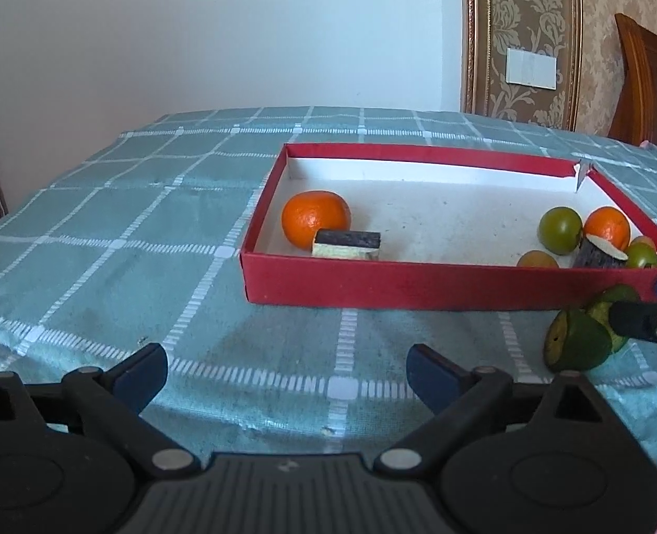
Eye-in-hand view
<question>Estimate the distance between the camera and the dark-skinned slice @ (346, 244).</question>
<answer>20 centimeters</answer>
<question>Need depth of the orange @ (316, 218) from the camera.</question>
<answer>23 centimeters</answer>
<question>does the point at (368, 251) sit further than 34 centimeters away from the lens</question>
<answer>no</answer>
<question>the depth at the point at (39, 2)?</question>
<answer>55 centimeters</answer>
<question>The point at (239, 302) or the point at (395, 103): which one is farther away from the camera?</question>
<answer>the point at (395, 103)</answer>
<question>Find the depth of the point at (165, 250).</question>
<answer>26 centimeters</answer>
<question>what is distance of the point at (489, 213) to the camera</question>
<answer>30 centimeters</answer>
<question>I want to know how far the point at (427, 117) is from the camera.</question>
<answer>60 centimeters</answer>
